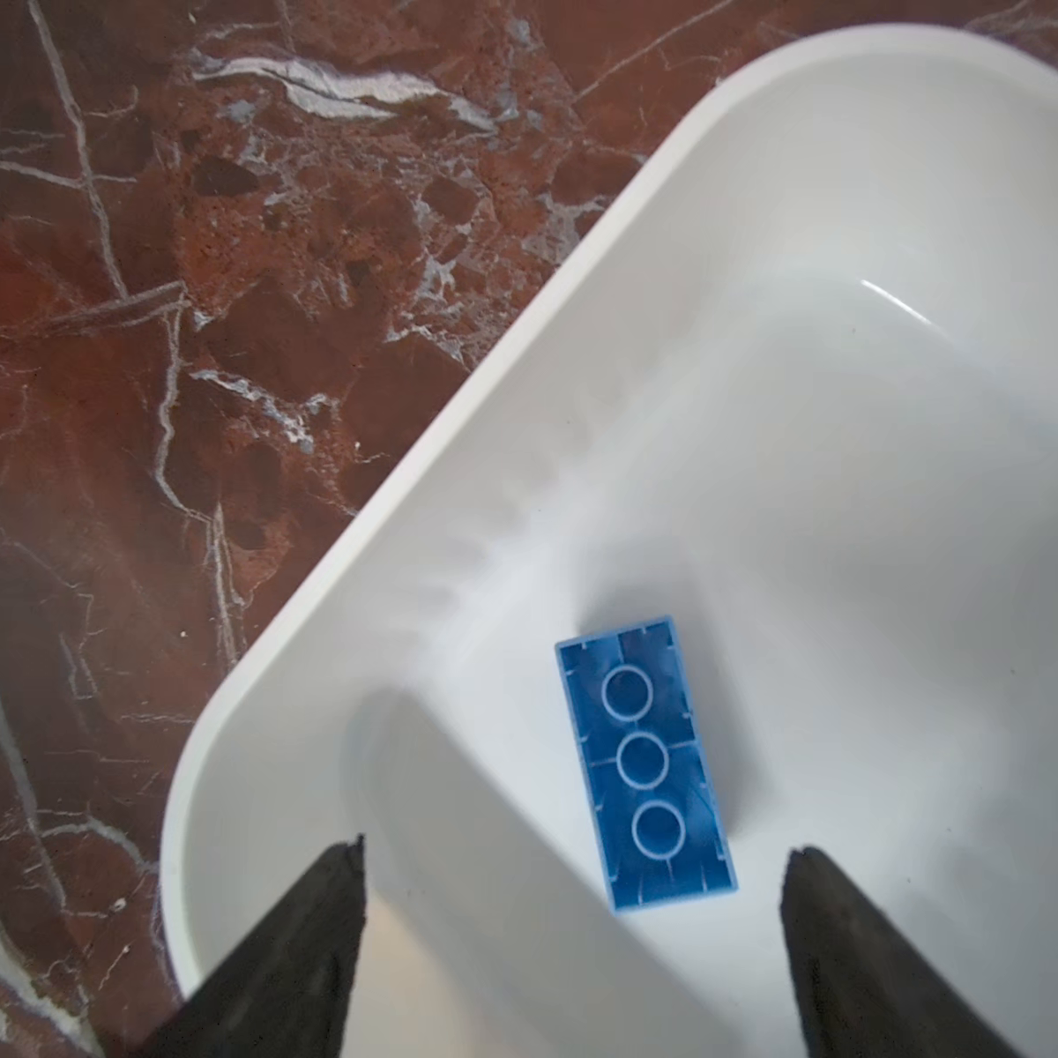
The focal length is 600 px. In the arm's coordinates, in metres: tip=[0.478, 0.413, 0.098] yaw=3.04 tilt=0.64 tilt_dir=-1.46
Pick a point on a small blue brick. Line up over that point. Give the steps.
Small blue brick: at (625, 677)
Going straight down, the gripper lands at: (605, 784)
Offset right in the image ≈ 0.006 m
Offset up in the image ≈ 0.025 m
Image right, in the arm's axes = (cos(yaw), sin(yaw)) = (cos(3.04), sin(3.04)) = (-0.995, 0.101)
Image up, in the arm's axes = (-sin(yaw), cos(yaw)) = (-0.101, -0.995)
Move = offset right × image right + offset up × image up = 0.006 × (-0.995, 0.101) + 0.025 × (-0.101, -0.995) = (-0.008, -0.024) m
Target = tip + move = (0.478, 0.413) + (-0.008, -0.024) = (0.470, 0.389) m
Length of the move = √((-0.008)² + (-0.024)²) = 0.025 m
Lined up before moving (within 0.02 m)? 0.025 ≥ 0.02, so no
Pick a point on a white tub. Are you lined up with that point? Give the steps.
White tub: at (942, 398)
Going straight down, the gripper lands at: (605, 784)
Offset right in the image ≈ 0.095 m
Offset up in the image ≈ 0.098 m
Image right, in the arm's axes = (cos(yaw), sin(yaw)) = (cos(3.04), sin(3.04)) = (-0.995, 0.101)
Image up, in the arm's axes = (-sin(yaw), cos(yaw)) = (-0.101, -0.995)
Move = offset right × image right + offset up × image up = 0.095 × (-0.995, 0.101) + 0.098 × (-0.101, -0.995) = (-0.104, -0.088) m
Target = tip + move = (0.478, 0.413) + (-0.104, -0.088) = (0.374, 0.325) m
Length of the move = √((-0.104)² + (-0.088)²) = 0.136 m
Lined up (within 0.02 m)? 0.136 ≥ 0.02, so no
